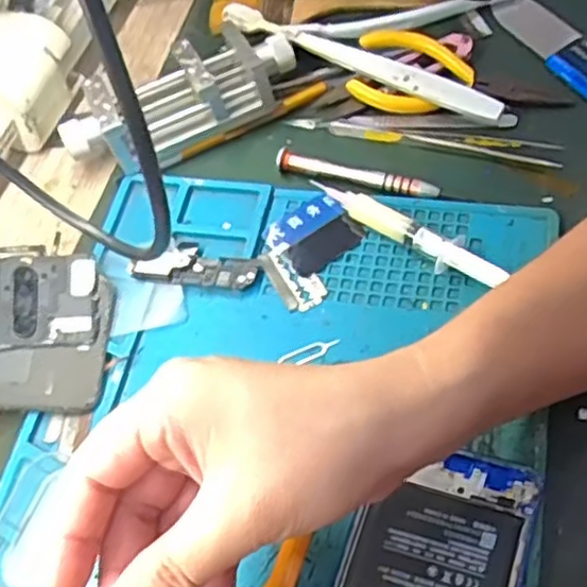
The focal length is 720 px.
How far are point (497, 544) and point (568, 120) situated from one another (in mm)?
247

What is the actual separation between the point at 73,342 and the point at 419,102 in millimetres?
231

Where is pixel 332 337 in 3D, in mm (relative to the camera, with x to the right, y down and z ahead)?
(20, 22, 362)

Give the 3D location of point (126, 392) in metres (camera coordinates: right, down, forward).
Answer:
(-0.082, 0.049, 0.367)

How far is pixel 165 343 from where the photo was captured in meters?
0.38

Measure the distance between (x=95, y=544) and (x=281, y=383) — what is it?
84 mm

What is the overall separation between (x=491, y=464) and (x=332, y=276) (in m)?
0.13

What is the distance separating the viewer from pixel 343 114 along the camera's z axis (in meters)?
0.44

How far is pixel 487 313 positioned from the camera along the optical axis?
26.0 cm

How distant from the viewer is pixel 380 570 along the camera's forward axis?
0.29m

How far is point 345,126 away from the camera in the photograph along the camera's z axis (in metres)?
0.43

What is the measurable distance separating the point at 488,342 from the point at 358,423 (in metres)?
0.06

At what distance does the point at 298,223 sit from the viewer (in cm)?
40.0

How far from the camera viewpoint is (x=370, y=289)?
0.37 metres

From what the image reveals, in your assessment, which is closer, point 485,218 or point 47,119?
point 485,218

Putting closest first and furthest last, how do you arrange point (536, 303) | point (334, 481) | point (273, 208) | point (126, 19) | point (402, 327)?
point (334, 481), point (536, 303), point (402, 327), point (273, 208), point (126, 19)

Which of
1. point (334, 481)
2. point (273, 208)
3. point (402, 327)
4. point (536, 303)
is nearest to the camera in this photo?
point (334, 481)

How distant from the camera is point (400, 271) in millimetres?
374

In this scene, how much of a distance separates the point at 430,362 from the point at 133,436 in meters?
0.10

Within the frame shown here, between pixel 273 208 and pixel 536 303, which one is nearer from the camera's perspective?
pixel 536 303

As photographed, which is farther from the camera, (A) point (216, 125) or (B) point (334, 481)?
(A) point (216, 125)

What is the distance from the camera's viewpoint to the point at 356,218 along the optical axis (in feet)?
1.28

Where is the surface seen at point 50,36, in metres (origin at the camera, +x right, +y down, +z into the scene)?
(-0.137, -0.146, 0.452)
